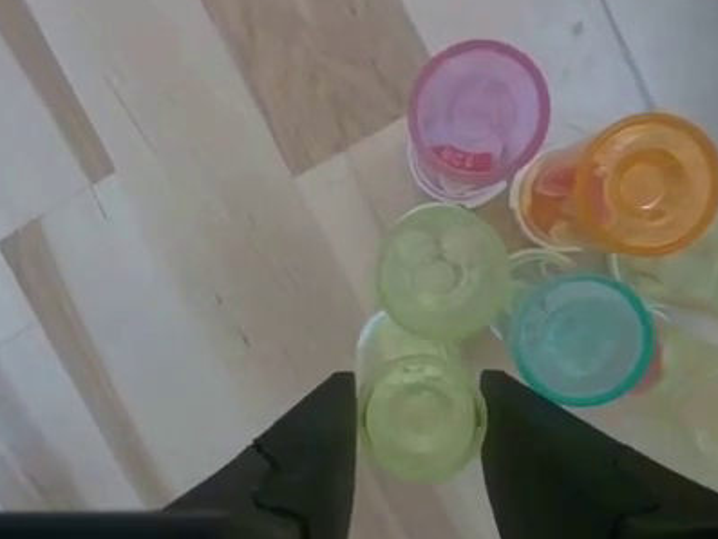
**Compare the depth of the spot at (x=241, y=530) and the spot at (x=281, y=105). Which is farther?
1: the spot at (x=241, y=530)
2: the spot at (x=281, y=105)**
2

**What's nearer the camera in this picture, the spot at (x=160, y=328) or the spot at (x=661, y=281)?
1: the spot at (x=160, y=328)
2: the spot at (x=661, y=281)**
2

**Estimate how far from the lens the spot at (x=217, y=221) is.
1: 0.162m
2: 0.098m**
1

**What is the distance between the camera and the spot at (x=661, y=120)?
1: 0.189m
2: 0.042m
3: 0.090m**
3

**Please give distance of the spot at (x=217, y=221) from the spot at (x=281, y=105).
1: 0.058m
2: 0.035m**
2

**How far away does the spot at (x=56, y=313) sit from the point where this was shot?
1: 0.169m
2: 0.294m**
1

